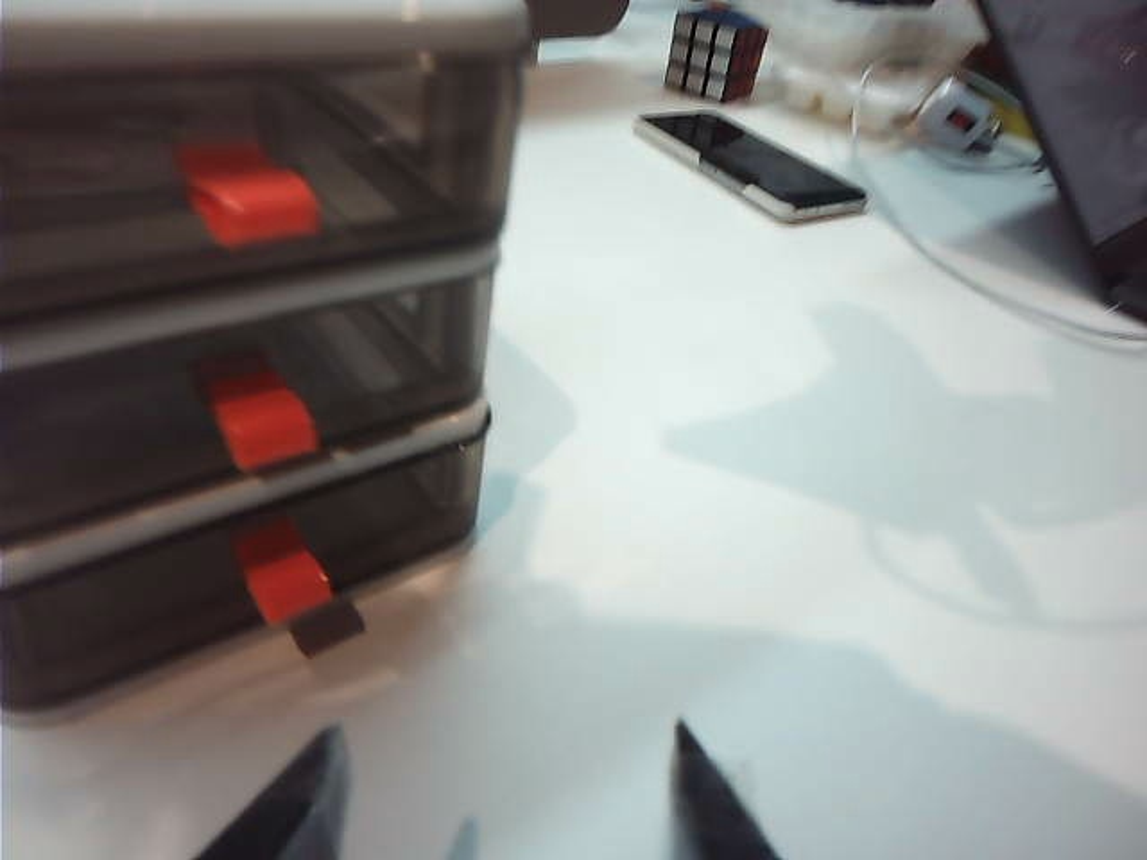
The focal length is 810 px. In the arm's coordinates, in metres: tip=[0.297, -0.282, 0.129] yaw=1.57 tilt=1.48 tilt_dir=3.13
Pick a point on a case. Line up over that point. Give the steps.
Case: pixel (110, 599)
Spot straight below the gripper: below the image
Error right in the image ≈ -0.091 m
Error up in the image ≈ 0.069 m
Image right, in the arm's axes = (cos(yaw), sin(yaw)) = (cos(1.57), sin(1.57)) = (0.001, 1.000)
Image up, in the arm's axes = (-sin(yaw), cos(yaw)) = (-1.000, 0.001)
Move = error right · image right + error up · image up = -0.091 · (0.001, 1.000) + 0.069 · (-1.000, 0.001) = (-0.069, -0.091) m
Target = tip + move = (0.297, -0.282) + (-0.069, -0.091) = (0.228, -0.373) m
Distance to move = √((-0.069)² + (-0.091)²) = 0.114 m
Lined up already (within 0.02 m)? 0.114 ≥ 0.02, so no
